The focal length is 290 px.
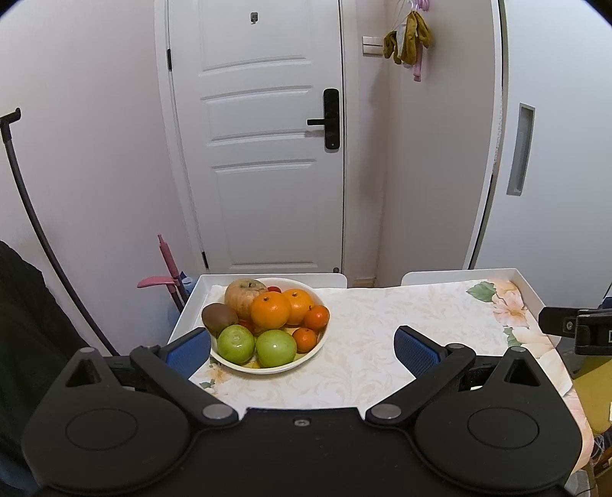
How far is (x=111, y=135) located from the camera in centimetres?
75.8

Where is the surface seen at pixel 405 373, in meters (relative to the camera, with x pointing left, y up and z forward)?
(-0.147, -0.155, 0.367)

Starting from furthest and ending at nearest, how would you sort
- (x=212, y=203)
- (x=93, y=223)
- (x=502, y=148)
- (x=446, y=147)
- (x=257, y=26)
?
1. (x=212, y=203)
2. (x=257, y=26)
3. (x=93, y=223)
4. (x=446, y=147)
5. (x=502, y=148)

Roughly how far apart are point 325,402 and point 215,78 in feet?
4.193

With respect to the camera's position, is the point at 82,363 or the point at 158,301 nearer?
the point at 82,363

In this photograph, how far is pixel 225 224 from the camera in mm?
1433

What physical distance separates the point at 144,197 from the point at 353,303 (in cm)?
97.3

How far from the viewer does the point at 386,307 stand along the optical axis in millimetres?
483

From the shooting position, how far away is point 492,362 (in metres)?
0.084

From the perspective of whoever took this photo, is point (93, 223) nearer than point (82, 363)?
No

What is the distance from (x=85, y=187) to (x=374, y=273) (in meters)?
1.452

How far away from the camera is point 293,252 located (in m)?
1.526

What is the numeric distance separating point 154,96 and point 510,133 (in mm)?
1314

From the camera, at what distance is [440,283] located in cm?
51.3

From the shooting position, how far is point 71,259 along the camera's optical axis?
2.028 feet

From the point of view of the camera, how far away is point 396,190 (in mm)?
1103

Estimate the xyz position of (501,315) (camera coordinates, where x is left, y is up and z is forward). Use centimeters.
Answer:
(-37.7, -9.7, 43.9)

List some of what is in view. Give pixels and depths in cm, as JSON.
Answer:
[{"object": "white bowl", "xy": [319, 342], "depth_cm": 38.5}]
